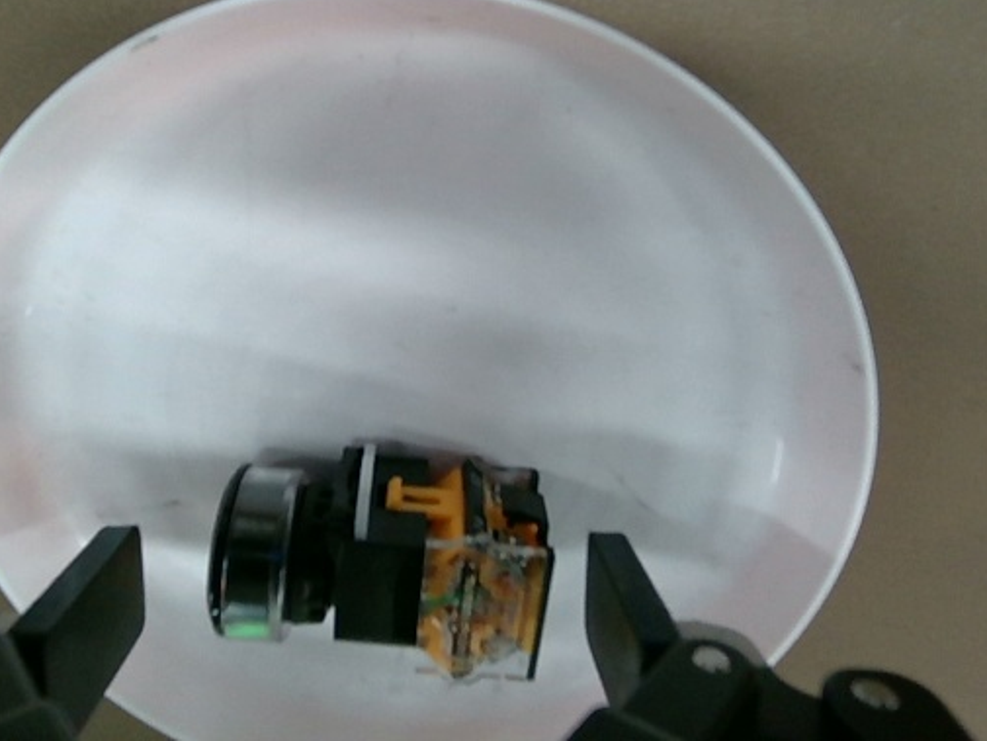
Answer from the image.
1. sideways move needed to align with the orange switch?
right by 0.4 cm
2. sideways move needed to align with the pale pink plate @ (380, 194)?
right by 0.3 cm
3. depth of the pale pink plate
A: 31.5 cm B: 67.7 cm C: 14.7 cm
C
